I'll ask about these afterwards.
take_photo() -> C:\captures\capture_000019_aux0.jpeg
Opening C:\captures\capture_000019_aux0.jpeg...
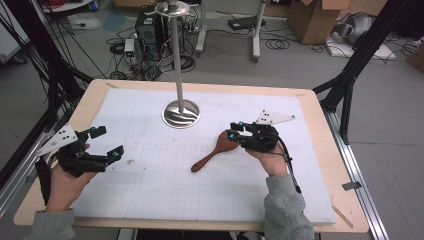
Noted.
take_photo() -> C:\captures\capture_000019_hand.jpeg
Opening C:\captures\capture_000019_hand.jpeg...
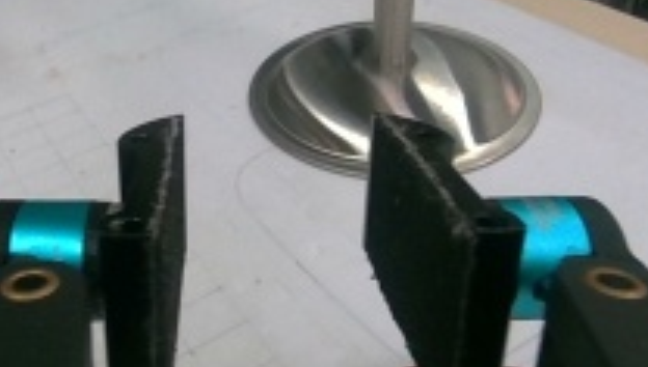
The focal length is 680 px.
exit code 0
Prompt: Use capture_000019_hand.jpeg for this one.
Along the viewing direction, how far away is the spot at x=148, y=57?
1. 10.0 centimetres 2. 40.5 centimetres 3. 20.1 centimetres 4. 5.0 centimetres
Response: 2

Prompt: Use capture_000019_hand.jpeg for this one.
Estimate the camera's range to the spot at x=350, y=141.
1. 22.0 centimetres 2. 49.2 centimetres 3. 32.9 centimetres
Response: 3

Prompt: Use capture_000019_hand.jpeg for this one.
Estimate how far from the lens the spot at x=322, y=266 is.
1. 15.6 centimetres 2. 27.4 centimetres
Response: 2

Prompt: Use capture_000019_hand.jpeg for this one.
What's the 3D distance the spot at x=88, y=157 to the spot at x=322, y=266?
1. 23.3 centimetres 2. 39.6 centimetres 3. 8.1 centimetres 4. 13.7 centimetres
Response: 4

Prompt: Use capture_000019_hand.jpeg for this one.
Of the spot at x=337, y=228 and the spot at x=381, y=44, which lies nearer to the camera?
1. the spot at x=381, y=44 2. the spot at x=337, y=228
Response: 2

